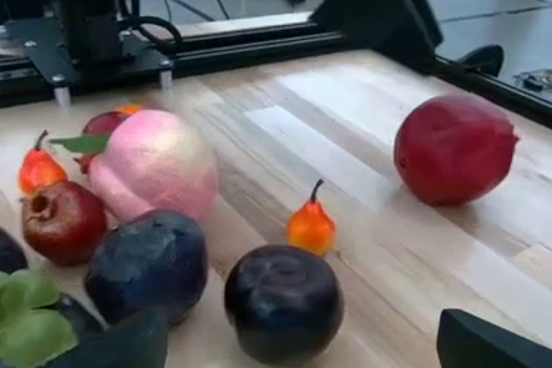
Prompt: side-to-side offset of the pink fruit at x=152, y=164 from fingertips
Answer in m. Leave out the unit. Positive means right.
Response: -0.072

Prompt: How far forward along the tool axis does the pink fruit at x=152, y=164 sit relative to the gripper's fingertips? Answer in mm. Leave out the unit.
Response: 176

